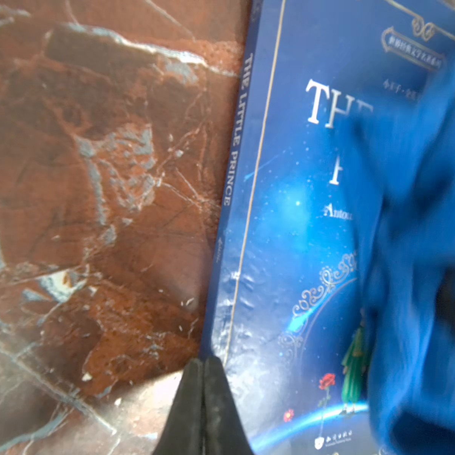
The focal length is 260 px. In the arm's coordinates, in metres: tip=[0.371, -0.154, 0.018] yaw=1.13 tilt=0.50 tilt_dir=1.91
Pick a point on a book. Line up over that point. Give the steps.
Book: at (332, 54)
Going straight down, the gripper lands at: (197, 356)
Offset right in the image ≈ 0.057 m
Offset up in the image ≈ 0.112 m
Image right, in the arm's axes = (cos(yaw), sin(yaw)) = (cos(1.13), sin(1.13)) = (0.427, 0.904)
Image up, in the arm's axes = (-sin(yaw), cos(yaw)) = (-0.904, 0.427)
Move = offset right * image right + offset up * image up = 0.057 * (0.427, 0.904) + 0.112 * (-0.904, 0.427) = (-0.077, 0.099) m
New position = tip + move = (0.371, -0.154) + (-0.077, 0.099) = (0.294, -0.055) m
Length of the move = sqrt((-0.077)^2 + 0.099^2) = 0.125 m
Lined up to begin with (within 0.02 m)? 0.125 >= 0.02, so no
